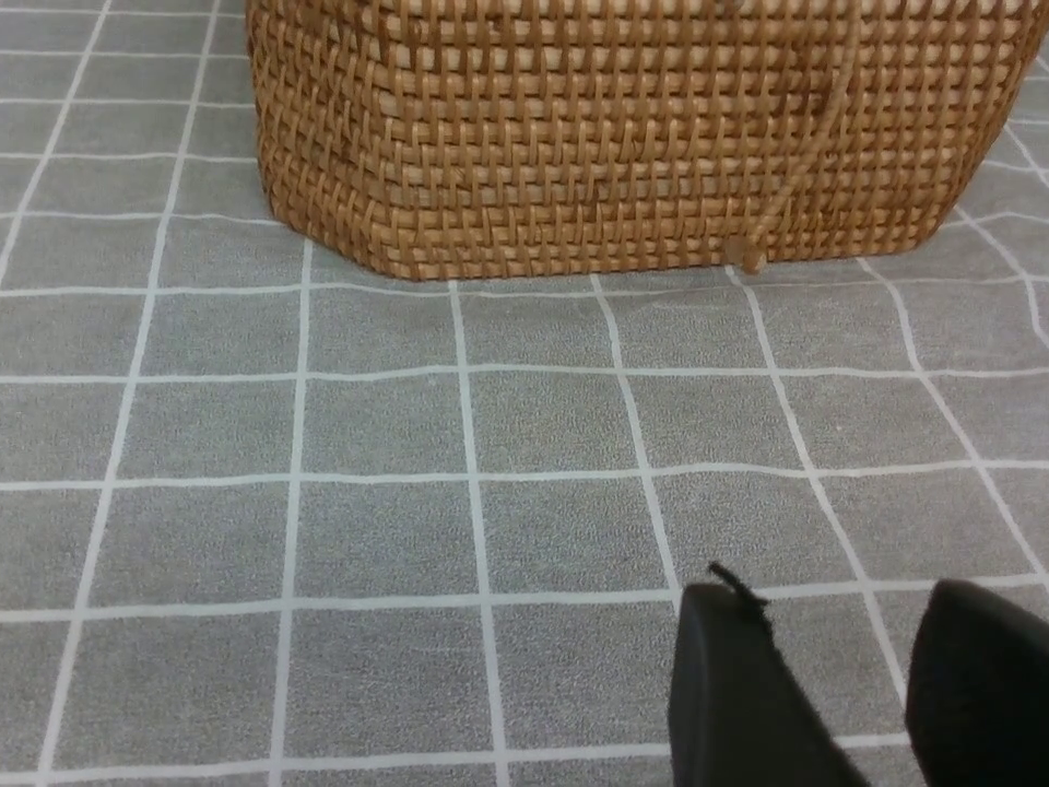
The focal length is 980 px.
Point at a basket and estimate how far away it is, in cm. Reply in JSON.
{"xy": [505, 138], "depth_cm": 29.7}
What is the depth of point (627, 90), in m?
0.292
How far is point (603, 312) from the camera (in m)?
0.321
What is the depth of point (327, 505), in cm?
26.1
